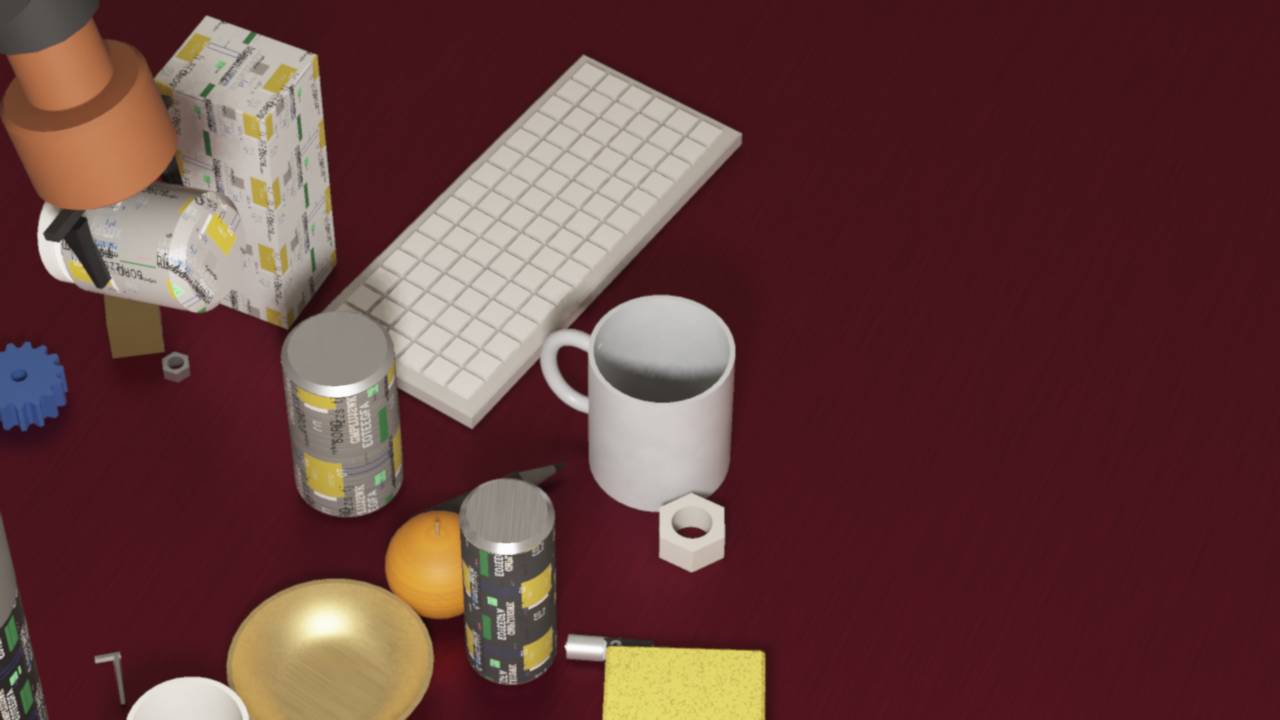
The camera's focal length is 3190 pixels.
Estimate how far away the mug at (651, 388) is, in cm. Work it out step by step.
Physical size ≈ 12.3 cm
Opposite edges: (617, 306), (695, 494)
Size in pixels = √((695 − 617)² + (494 − 306)²) = 204 px
Distance from the camera = focal length × physical size ÷ size in pixels = 3190 × 12.3 ÷ 204 = 192.3 cm
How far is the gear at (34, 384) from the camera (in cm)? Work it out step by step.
Physical size ≈ 4.8 cm
Opposite edges: (34, 349), (34, 423)
Size in pixels = 423 − 349 = 74 px
Distance from the camera = focal length × physical size ÷ size in pixels = 3190 × 4.8 ÷ 74 = 206.9 cm
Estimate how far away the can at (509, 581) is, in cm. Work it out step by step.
Physical size ≈ 5.2 cm
Opposite edges: (463, 582), (555, 581)
Size in pixels = √((555 − 463)² + (582 − 581)²) = 92 px
Distance from the camera = focal length × physical size ÷ size in pixels = 3190 × 5.2 ÷ 92 = 180.3 cm
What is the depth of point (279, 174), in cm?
193.4
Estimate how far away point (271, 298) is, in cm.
201.5
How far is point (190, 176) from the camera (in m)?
1.961
